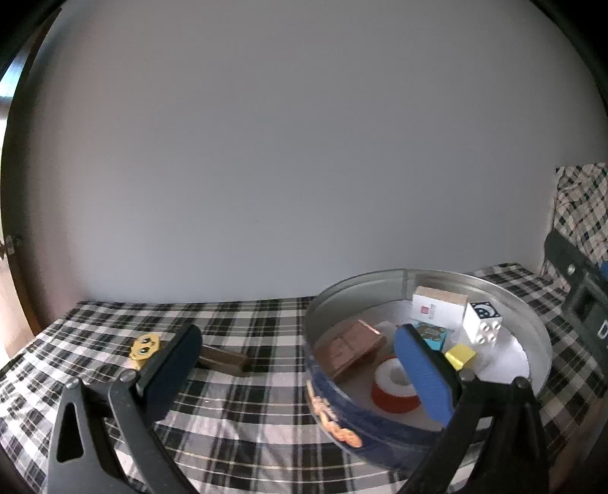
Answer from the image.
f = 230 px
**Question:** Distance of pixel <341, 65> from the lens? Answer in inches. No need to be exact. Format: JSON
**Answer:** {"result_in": 11}

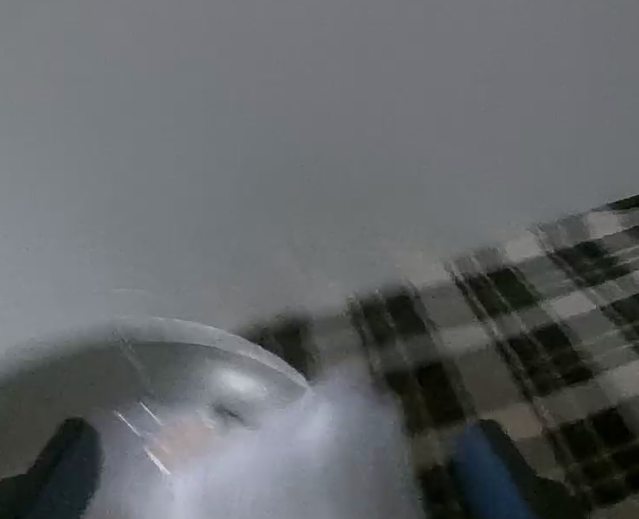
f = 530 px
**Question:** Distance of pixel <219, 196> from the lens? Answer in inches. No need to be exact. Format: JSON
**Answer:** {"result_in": 12}

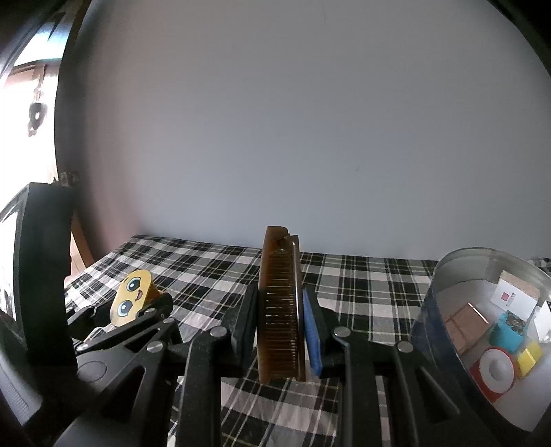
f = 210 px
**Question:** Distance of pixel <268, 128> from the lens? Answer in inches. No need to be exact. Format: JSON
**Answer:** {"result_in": 11}

